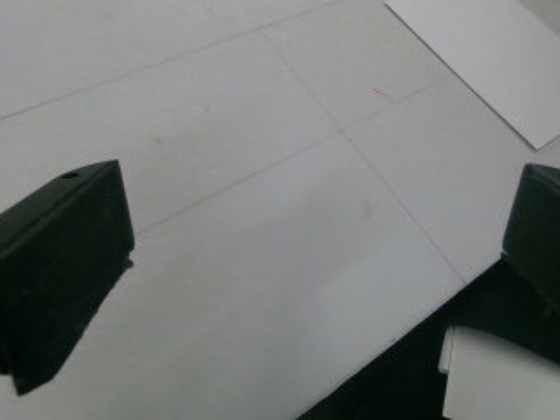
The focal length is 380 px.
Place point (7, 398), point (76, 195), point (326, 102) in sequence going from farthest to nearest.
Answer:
point (326, 102)
point (7, 398)
point (76, 195)

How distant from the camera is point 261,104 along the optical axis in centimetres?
22.3

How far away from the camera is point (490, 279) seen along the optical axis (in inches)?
8.38

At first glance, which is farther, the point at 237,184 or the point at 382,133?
the point at 382,133

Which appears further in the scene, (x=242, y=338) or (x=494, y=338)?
(x=494, y=338)

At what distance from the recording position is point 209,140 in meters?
0.209

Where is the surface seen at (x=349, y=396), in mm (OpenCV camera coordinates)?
(30, 81, 163)

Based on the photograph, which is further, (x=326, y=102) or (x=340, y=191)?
(x=326, y=102)

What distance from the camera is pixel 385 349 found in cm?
17.3

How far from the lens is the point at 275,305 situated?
175mm

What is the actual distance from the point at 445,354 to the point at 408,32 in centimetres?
21.2

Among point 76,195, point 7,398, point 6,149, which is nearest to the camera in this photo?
point 76,195

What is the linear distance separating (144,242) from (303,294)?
79 millimetres

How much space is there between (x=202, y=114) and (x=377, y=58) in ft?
0.403

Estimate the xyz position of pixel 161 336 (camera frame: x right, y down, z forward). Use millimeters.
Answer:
(-51, 55, 165)

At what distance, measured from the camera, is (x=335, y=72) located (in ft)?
0.788

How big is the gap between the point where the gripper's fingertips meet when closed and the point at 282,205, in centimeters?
9.0

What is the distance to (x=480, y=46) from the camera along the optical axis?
266mm

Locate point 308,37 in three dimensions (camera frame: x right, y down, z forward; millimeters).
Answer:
(19, -114, 251)

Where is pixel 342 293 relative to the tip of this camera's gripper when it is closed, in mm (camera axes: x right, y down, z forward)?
(22, 44, 74)

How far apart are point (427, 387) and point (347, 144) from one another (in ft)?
0.432

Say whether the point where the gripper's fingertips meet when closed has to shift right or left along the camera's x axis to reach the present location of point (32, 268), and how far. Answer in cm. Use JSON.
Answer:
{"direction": "left", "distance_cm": 4.7}

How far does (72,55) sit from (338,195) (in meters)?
0.173

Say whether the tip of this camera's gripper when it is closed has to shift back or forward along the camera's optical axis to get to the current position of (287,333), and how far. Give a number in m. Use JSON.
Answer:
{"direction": "forward", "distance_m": 0.063}

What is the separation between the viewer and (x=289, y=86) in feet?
0.757

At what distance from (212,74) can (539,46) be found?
0.241 m

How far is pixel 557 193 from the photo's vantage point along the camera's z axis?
2.74 inches
